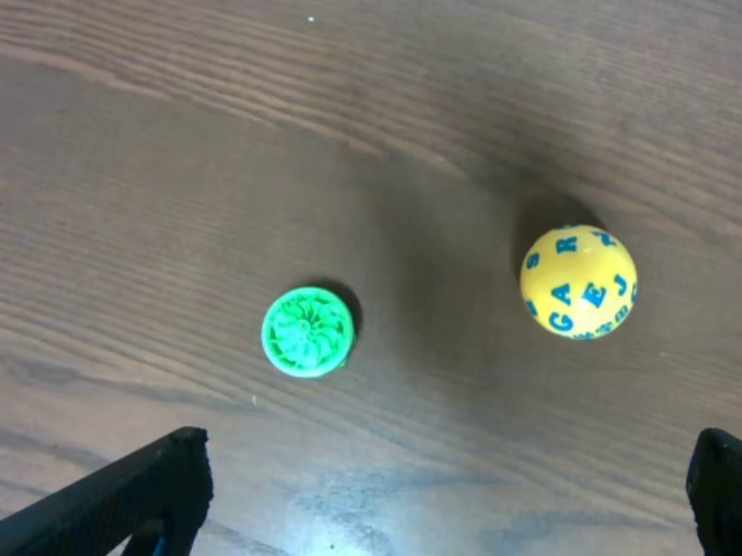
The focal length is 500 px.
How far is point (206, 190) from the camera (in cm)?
33.1
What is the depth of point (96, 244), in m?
0.318
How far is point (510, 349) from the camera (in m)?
0.313
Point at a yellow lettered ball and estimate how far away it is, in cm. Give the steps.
Position in the image: (578, 281)
Endpoints: (520, 281), (637, 281)
Size in the image = 637 - 520 = 117 px
True size ≈ 6.3 cm
Distance from the camera = focal length · true size / size in the image = 500 · 6.3 / 117 = 26.9 cm
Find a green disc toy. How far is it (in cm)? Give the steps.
Position in the image: (311, 331)
Endpoints: (262, 332), (354, 332)
Size in the image = 354 - 262 = 92 px
True size ≈ 5.3 cm
Distance from the camera = focal length · true size / size in the image = 500 · 5.3 / 92 = 28.8 cm
